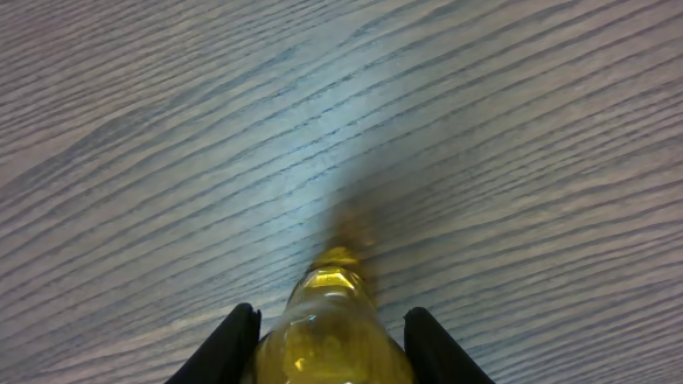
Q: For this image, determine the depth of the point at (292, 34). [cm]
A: 20.1
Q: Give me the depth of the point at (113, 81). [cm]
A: 20.7
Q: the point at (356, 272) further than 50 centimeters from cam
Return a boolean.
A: false
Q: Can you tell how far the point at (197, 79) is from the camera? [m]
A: 0.205
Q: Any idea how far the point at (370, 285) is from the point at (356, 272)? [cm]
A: 1.1
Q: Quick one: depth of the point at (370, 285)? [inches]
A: 8.2
